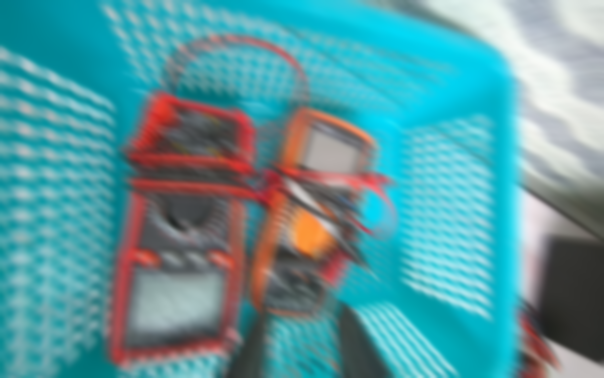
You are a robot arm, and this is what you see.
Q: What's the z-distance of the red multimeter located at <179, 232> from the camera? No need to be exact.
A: 16 cm
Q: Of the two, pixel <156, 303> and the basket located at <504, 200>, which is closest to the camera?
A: Pixel <156, 303>
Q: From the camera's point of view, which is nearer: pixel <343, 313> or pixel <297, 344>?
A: Pixel <343, 313>
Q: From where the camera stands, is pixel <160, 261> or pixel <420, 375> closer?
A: Pixel <160, 261>
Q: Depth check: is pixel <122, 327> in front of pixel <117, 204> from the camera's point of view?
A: Yes
